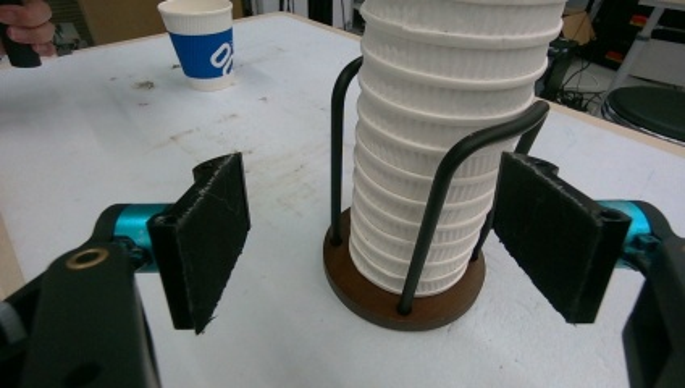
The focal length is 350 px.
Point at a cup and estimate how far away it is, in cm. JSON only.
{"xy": [197, 20], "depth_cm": 37.7}
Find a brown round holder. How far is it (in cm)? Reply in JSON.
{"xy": [438, 309], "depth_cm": 20.0}
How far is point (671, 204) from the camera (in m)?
0.294
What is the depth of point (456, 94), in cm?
12.7
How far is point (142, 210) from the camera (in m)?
0.082
